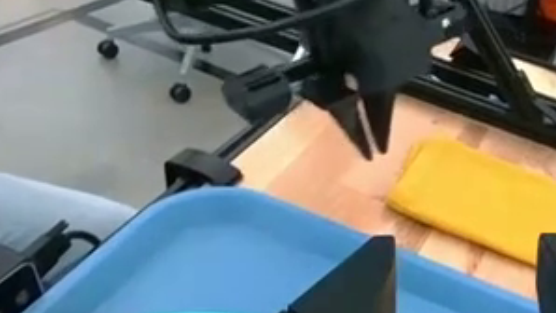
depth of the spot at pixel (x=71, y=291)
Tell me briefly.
Around 0.400 m.
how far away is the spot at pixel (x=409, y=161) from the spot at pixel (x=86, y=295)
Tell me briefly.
About 0.285 m.
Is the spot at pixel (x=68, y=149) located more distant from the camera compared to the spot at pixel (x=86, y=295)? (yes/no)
yes
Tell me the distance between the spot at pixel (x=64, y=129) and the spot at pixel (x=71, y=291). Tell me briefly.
Straight line: 1.745 m.
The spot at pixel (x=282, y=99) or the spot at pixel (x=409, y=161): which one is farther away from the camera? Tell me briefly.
The spot at pixel (x=409, y=161).
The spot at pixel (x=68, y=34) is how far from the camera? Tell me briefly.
Roughly 2.539 m.
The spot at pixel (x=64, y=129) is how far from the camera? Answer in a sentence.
I'd say 2.056 m.
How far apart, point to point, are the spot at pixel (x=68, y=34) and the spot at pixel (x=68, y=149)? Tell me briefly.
Looks like 0.739 m.
